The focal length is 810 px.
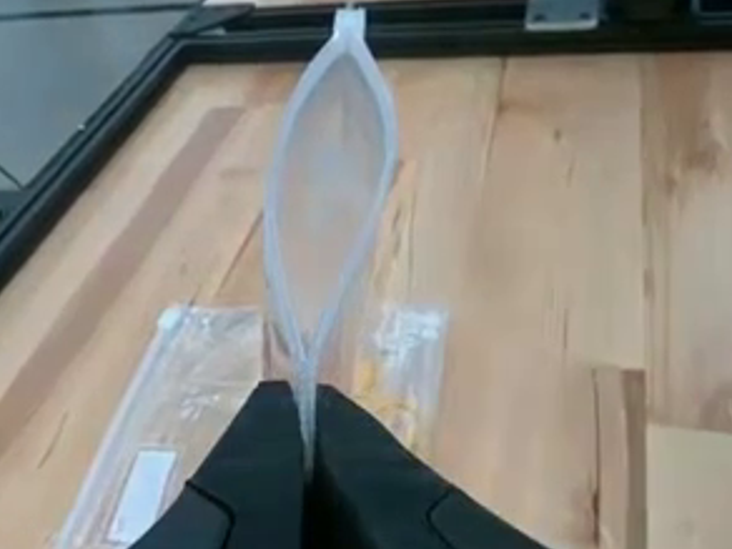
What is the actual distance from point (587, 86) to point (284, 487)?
0.564m

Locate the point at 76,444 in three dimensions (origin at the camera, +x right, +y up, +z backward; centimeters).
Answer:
(-13.9, -8.2, -37.3)

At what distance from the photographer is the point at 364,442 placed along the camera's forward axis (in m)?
0.087

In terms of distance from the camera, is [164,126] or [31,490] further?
[164,126]

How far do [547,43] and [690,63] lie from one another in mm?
97

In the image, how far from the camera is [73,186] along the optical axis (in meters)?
0.557

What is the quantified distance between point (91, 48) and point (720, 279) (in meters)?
2.777

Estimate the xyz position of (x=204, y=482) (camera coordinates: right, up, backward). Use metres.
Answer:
(-0.015, -0.019, -0.073)

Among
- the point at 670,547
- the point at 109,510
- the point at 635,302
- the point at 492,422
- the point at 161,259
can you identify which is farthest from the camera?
the point at 161,259

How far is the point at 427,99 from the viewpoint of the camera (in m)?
0.609

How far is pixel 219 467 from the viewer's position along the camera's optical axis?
76 mm

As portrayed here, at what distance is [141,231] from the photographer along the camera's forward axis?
1.682 ft

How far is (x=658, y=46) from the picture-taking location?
62.1 cm

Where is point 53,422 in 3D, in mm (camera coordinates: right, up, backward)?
(-156, -74, -387)

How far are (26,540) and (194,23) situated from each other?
0.530m

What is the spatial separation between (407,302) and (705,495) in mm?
164

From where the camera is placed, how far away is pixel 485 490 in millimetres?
342

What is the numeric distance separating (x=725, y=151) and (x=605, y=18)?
165mm

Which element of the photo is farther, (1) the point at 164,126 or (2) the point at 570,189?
(1) the point at 164,126

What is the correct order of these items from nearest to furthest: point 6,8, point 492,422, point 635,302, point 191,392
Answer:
point 492,422
point 191,392
point 635,302
point 6,8

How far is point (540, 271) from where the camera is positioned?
44.7 centimetres

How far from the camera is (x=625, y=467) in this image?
0.348 metres

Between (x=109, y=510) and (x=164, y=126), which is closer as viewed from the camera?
(x=109, y=510)
